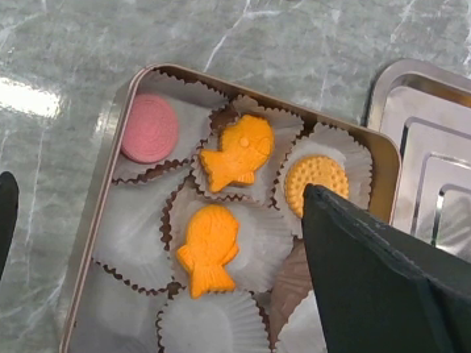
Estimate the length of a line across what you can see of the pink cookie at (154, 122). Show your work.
Actual size: about 4.4 cm
Opposite edges: (143, 162), (161, 98)
Size in the image = sqrt((161 - 143)^2 + (162 - 98)^2) = 66 px
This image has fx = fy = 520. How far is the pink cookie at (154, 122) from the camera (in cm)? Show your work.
Depth = focal length * actual size / size in the image = 520 * 4.4 / 66 = 34.7 cm
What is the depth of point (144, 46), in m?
0.348
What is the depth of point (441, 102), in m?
0.414
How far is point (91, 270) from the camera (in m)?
0.321
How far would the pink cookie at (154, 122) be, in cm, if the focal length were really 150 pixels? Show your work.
Depth = focal length * actual size / size in the image = 150 * 4.4 / 66 = 10.0 cm
